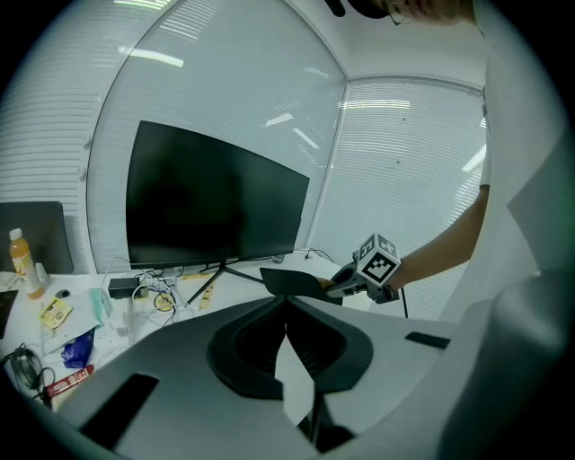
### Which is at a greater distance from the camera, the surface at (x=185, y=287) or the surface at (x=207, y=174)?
The surface at (x=185, y=287)

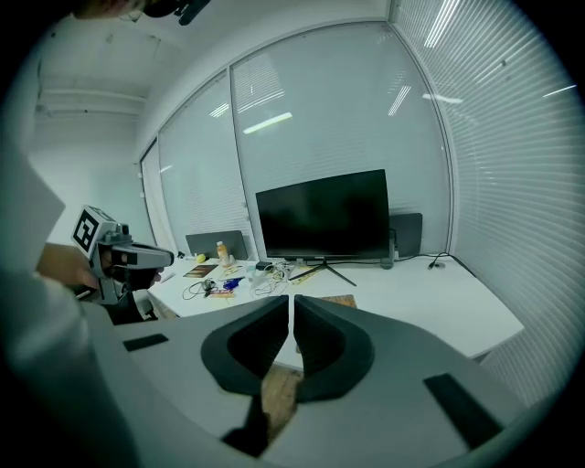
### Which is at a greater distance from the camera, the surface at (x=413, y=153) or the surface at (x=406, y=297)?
The surface at (x=413, y=153)

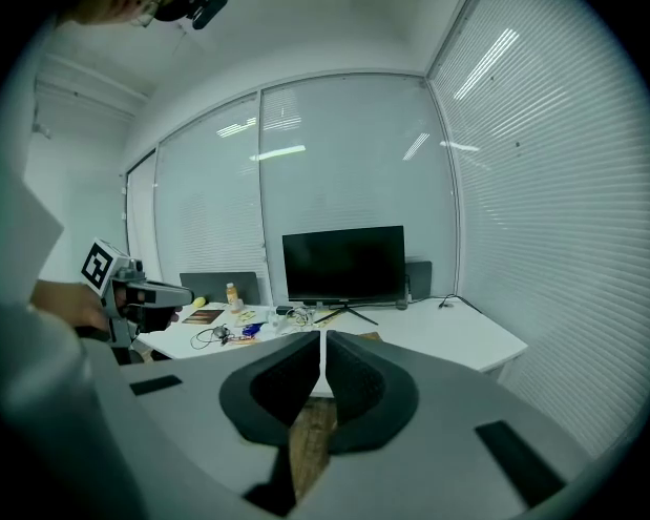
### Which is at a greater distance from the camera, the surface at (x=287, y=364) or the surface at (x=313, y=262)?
The surface at (x=313, y=262)

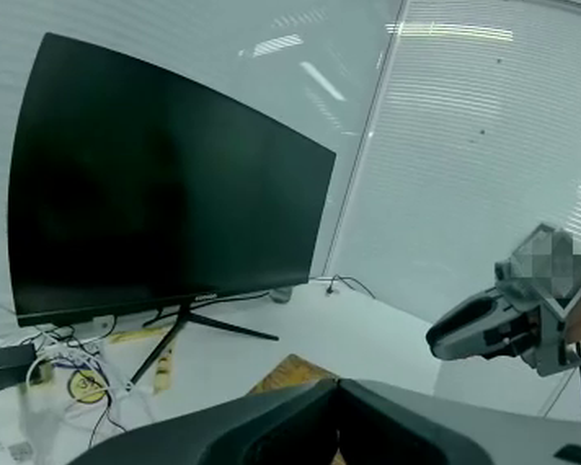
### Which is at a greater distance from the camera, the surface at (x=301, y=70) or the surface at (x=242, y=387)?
The surface at (x=301, y=70)

